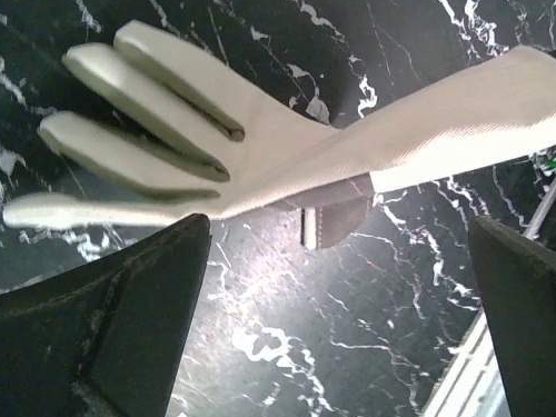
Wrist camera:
<question>How much left-right adjustment before the fingers are lined up with the glove @ (239, 155)?</question>
<answer>5.7 centimeters left</answer>
<question>Measured only along the gripper's pointing direction, how far away from the fingertips is the glove @ (239, 155)?</question>
<answer>approx. 8.3 centimeters</answer>
